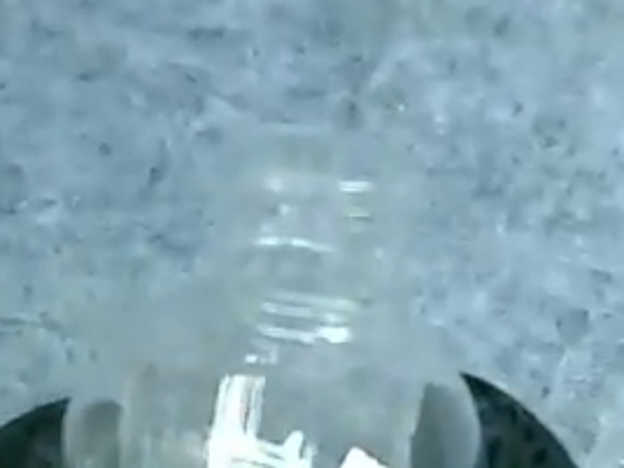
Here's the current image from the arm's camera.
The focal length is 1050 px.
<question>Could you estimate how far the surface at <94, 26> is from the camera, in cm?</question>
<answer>13.4 centimetres.</answer>
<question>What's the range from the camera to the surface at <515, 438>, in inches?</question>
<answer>4.4 inches.</answer>
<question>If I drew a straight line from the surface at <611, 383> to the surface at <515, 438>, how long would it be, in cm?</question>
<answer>4.7 centimetres.</answer>
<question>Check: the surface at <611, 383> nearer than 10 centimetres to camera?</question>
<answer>Nope.</answer>
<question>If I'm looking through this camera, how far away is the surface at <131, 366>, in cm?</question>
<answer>14.3 centimetres.</answer>
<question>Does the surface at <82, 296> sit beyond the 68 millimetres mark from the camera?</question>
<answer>Yep.</answer>
